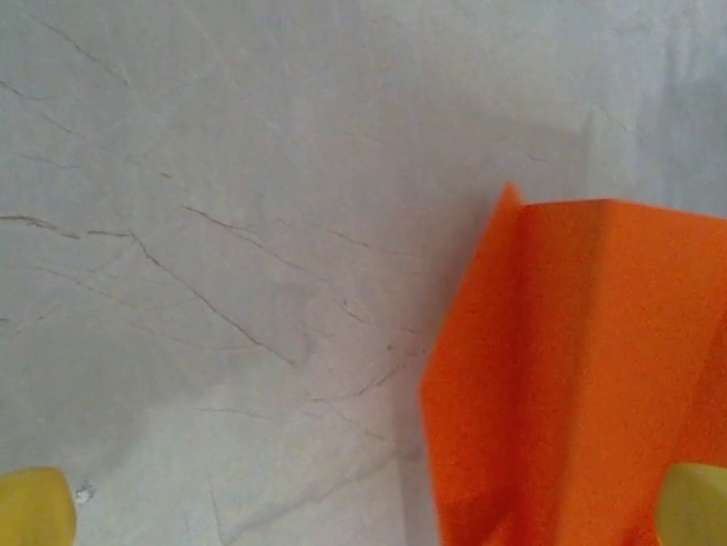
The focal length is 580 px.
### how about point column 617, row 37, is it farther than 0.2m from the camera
Yes.

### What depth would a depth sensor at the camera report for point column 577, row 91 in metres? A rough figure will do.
About 0.27m.

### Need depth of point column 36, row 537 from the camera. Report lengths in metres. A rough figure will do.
About 0.08m.

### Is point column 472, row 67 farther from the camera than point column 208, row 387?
Yes.

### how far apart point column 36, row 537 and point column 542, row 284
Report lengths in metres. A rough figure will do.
About 0.18m.

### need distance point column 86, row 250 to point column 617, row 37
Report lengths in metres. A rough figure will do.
About 0.28m.

